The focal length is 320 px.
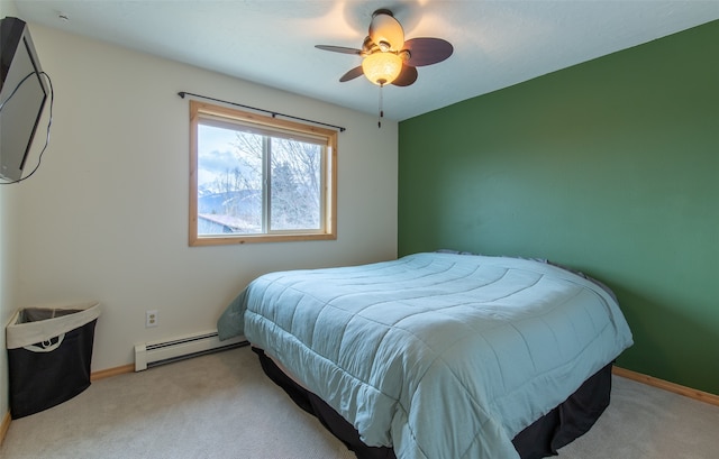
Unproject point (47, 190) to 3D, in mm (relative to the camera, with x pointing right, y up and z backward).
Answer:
(-1999, 252, -2070)

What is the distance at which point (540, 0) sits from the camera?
5.91ft

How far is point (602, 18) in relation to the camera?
1.96m

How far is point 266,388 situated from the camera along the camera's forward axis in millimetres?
2102

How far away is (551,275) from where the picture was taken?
2.20 m

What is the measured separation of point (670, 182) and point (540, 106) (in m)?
1.09

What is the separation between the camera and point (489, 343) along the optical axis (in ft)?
4.03

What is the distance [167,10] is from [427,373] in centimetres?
240

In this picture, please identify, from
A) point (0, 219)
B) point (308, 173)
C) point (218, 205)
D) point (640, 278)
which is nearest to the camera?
point (0, 219)

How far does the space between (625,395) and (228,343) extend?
2.90 metres

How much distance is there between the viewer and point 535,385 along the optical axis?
1296mm

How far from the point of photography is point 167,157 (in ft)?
8.18

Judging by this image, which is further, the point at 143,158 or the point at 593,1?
the point at 143,158

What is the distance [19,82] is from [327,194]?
2.44 meters

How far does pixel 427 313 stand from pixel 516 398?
0.44 m

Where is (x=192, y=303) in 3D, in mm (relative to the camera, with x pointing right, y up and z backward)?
(-1349, -600, -2611)

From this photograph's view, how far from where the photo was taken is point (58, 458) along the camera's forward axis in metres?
1.47

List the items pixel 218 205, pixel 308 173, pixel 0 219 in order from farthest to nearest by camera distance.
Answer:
pixel 308 173
pixel 218 205
pixel 0 219

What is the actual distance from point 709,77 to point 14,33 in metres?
3.52

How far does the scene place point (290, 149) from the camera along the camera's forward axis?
128 inches

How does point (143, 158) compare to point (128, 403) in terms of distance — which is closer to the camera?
point (128, 403)

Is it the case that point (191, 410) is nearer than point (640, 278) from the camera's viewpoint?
Yes

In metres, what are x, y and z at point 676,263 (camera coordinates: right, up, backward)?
(2.10, -0.22, -2.13)
